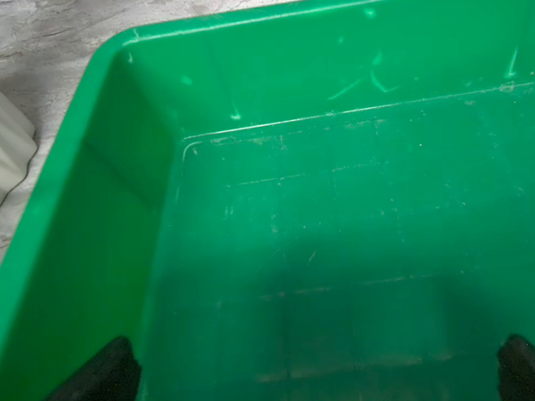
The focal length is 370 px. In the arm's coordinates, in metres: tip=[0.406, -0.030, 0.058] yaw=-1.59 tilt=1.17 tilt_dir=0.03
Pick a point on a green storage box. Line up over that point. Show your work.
Green storage box: pixel (349, 185)
Going straight down, the gripper lands at: (337, 395)
Offset right in the image ≈ 0.007 m
Offset up in the image ≈ 0.079 m
Image right, in the arm's axes = (cos(yaw), sin(yaw)) = (cos(-1.59), sin(-1.59)) = (-0.019, -1.000)
Image up, in the arm's axes = (-sin(yaw), cos(yaw)) = (1.000, -0.019)
Move = offset right * image right + offset up * image up = 0.007 * (-0.019, -1.000) + 0.079 * (1.000, -0.019) = (0.079, -0.009) m
Goal = tip + move = (0.406, -0.030) + (0.079, -0.009) = (0.485, -0.039) m
Length of the move = sqrt(0.079^2 + (-0.009)^2) = 0.080 m
Lined up to begin with (within 0.02 m)? 0.080 >= 0.02, so no
